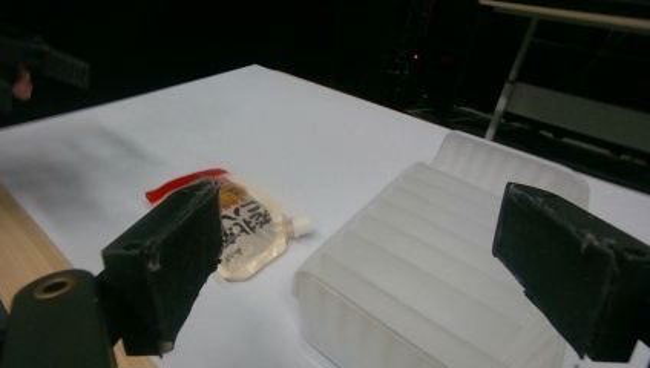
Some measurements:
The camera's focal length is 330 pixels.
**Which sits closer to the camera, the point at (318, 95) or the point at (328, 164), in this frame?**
The point at (328, 164)

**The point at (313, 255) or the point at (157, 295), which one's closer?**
The point at (157, 295)

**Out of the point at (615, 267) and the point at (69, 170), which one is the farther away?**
The point at (69, 170)

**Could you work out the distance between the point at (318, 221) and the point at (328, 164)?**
4.4 inches

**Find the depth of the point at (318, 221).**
13.7 inches

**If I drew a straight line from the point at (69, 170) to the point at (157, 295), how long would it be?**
16.8 inches

